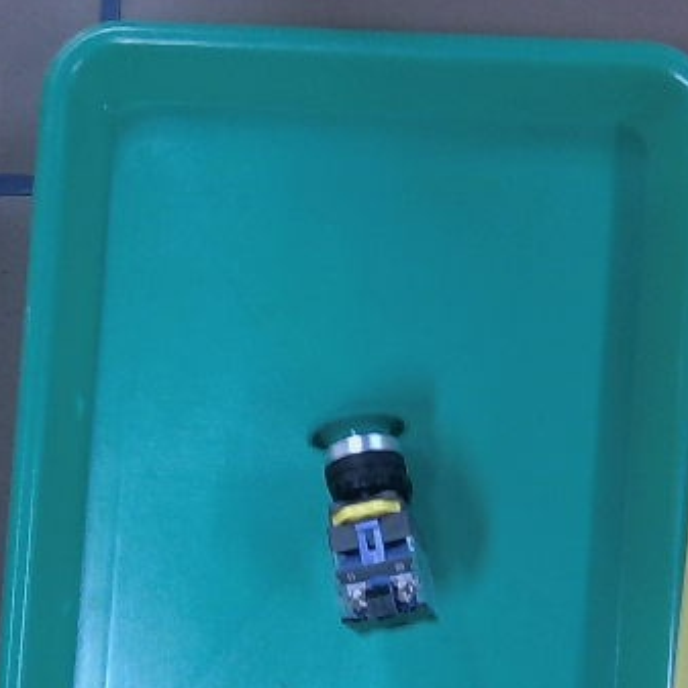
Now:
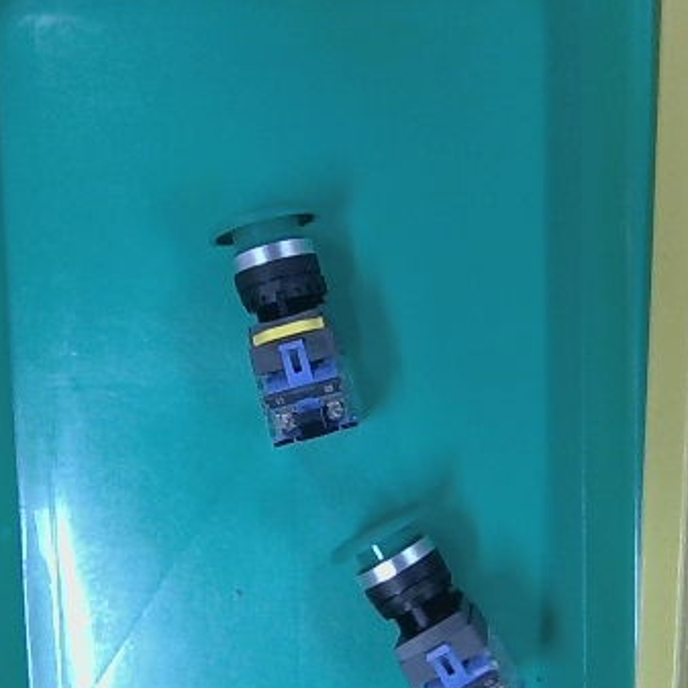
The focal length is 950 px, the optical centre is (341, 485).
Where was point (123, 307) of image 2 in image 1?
[203, 405]
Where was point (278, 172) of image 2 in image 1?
[360, 298]
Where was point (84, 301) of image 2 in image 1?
[167, 396]
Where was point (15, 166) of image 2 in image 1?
[118, 269]
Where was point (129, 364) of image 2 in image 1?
[202, 458]
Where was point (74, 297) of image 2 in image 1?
[158, 391]
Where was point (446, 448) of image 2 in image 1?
[492, 564]
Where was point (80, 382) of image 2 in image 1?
[154, 471]
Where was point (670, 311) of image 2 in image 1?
out of view
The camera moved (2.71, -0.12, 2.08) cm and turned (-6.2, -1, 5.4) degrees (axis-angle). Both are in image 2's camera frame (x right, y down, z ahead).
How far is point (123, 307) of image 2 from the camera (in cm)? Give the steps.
Match in image 1: (203, 405)
Lens distortion: small
With the camera's turn undone = (203, 405) rotated by (6.2, 1, -5.4) degrees = (206, 313)
Shift in x = 206 − 123 = 83 px
Pixels from centre = 206 − 341 = -135 px
Depth = (focal length × move right − pixels from centre × move ahead) ÷ shift = (950 × 2.71 − (-135) × 2.08) ÷ 83 = (2574.5 − (-280.8)) ÷ 83 = 2855.3 ÷ 83 = 34.4 cm
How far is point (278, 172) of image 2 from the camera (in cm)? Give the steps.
Match in image 1: (360, 298)
Lens distortion: small
With the camera's turn undone = (360, 298) rotated by (6.2, 1, -5.4) degrees = (354, 187)
Shift in x = 354 − 278 = 76 px
Pixels from centre = 354 − 341 = 13 px
Depth = (focal length × move right − pixels from centre × move ahead) ÷ shift = (950 × 2.71 − 13 × 2.08) ÷ 76 = (2574.5 − 27.04) ÷ 76 = 2547.46 ÷ 76 = 33.5 cm
